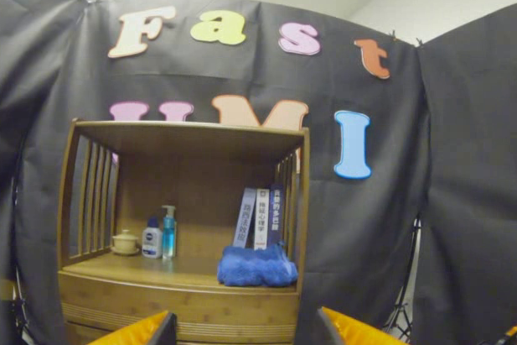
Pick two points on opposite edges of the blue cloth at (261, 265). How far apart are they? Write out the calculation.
Actual size ≈ 16.4 cm
Edge pixels: (219, 265), (295, 265)
Apparent size = 295 − 219 = 76 px
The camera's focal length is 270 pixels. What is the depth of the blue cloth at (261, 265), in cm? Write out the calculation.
Distance = focal length × actual size / apparent size = 270 × 16.4 / 76 = 58.3 cm
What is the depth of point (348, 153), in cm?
99.7
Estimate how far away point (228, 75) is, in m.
0.92
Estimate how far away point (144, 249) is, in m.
0.81
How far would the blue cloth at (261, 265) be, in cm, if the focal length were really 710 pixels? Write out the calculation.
Distance = focal length × actual size / apparent size = 710 × 16.4 / 76 = 153.2 cm
